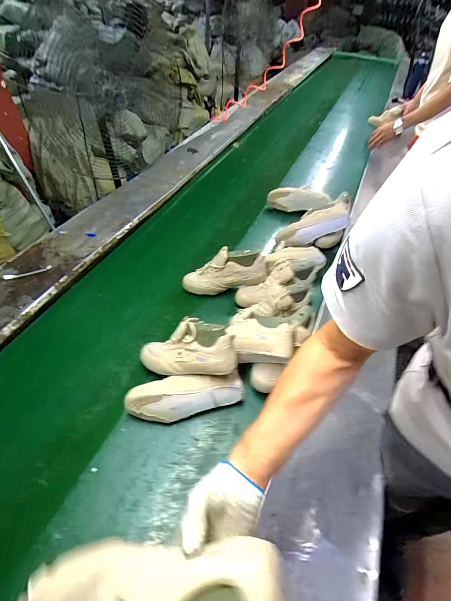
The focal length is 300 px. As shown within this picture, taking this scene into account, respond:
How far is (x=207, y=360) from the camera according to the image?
69.5cm

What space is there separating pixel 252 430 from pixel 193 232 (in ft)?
3.077

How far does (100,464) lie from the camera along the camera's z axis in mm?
666

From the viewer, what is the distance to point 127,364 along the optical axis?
0.821 metres

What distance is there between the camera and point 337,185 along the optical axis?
154.9 cm

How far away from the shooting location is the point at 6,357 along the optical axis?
30.12 inches

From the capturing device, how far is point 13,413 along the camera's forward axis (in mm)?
763

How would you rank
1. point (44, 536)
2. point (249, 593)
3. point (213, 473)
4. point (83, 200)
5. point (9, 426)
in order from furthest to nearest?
1. point (83, 200)
2. point (9, 426)
3. point (44, 536)
4. point (213, 473)
5. point (249, 593)

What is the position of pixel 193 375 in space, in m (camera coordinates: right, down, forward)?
(-0.077, 0.184, 0.726)

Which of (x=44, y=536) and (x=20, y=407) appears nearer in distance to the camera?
(x=44, y=536)

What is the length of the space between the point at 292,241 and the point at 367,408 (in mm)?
626

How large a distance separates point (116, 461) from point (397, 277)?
69.9 centimetres

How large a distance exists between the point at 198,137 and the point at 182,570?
1.774 m

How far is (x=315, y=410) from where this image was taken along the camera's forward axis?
1.390 feet

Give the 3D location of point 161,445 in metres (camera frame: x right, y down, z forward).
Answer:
(-0.151, 0.342, 0.702)

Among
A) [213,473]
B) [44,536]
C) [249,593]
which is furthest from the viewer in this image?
[44,536]

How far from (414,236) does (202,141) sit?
5.446 ft

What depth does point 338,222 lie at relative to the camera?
3.564 ft

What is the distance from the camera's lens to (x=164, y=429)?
0.726 m

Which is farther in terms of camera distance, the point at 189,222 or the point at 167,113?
the point at 167,113

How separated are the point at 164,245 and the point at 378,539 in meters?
1.058

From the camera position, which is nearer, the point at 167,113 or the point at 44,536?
the point at 44,536

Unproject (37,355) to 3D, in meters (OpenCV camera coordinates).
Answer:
(-0.499, 0.146, 0.791)
